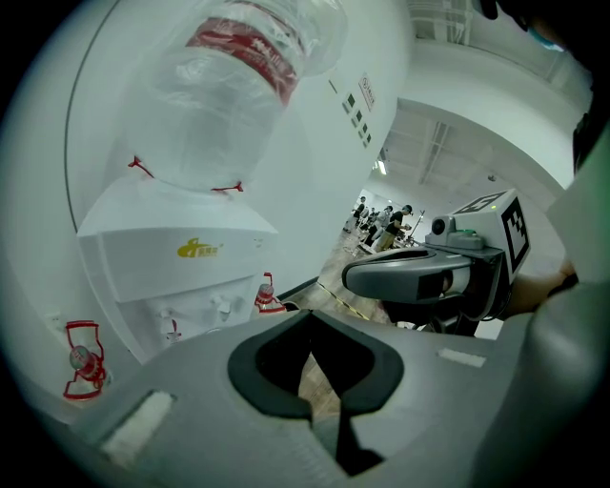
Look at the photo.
How far is the dispenser at column 181, row 253 from me, looking through this camera? Reply in plain English.
Looks like 14.5 cm.
